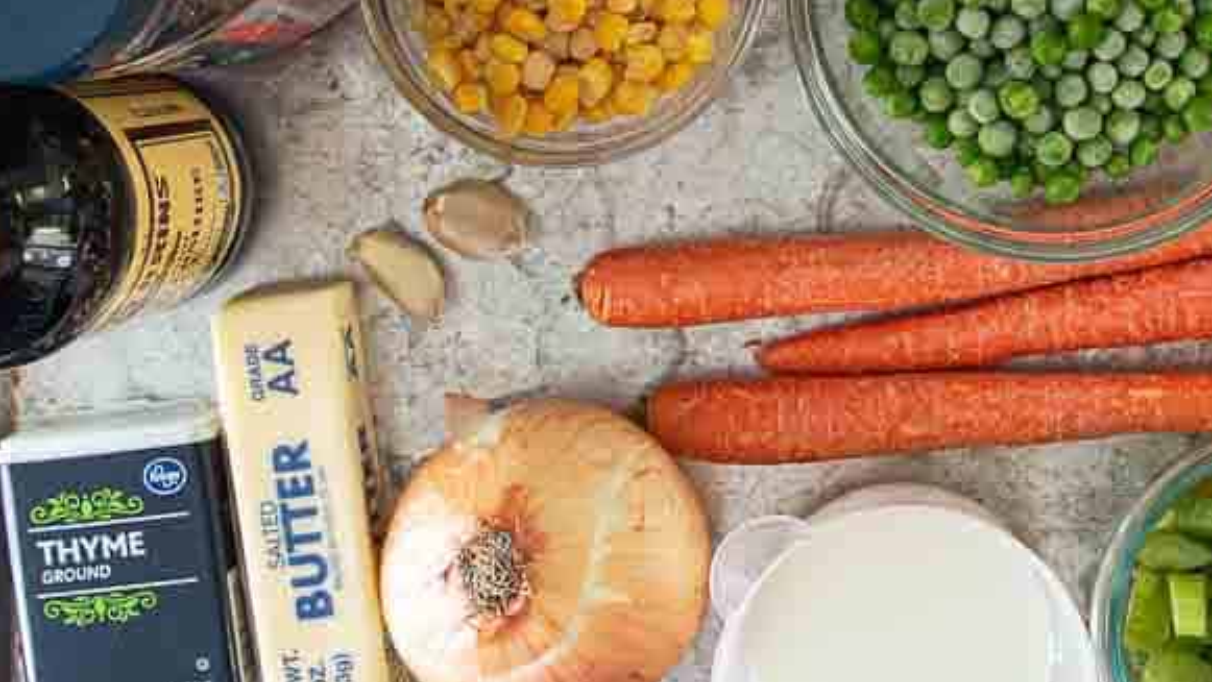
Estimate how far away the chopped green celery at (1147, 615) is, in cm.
63.2
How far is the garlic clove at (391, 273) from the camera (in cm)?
65.9
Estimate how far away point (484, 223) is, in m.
0.656
